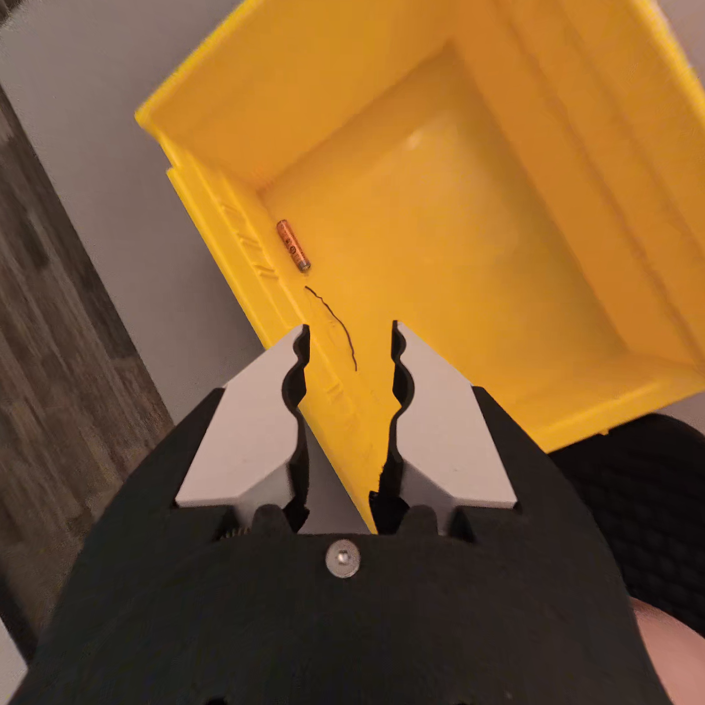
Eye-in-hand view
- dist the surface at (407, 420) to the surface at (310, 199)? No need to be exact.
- Around 23 cm
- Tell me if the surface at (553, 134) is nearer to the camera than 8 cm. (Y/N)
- N
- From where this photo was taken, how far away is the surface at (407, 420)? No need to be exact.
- Around 8 cm
